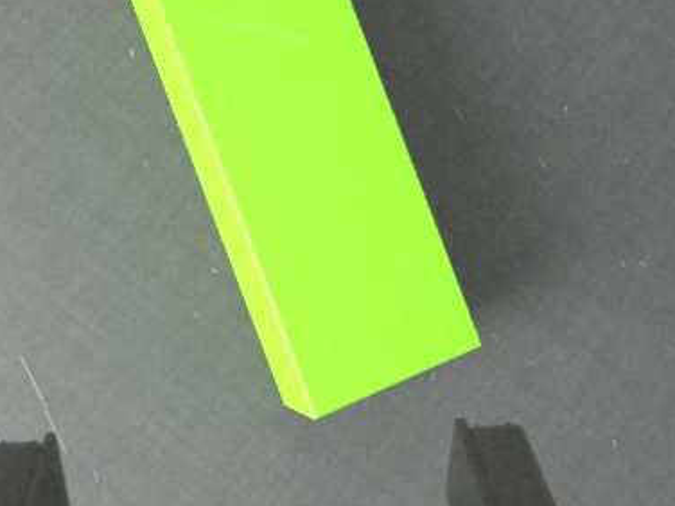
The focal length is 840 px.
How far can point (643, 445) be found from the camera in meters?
0.266

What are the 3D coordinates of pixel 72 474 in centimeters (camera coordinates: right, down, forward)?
(-6.9, 5.8, 21.4)

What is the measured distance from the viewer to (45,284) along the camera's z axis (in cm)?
21.4

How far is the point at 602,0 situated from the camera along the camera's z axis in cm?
27.0

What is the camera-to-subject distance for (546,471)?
0.256m

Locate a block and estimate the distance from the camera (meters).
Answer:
[300,155], 0.206 meters

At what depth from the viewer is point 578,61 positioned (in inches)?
10.49

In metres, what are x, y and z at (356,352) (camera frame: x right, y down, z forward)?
(0.004, 0.024, 0.207)

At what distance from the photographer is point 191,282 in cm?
22.6

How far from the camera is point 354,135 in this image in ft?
0.690

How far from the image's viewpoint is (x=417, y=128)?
0.249 metres
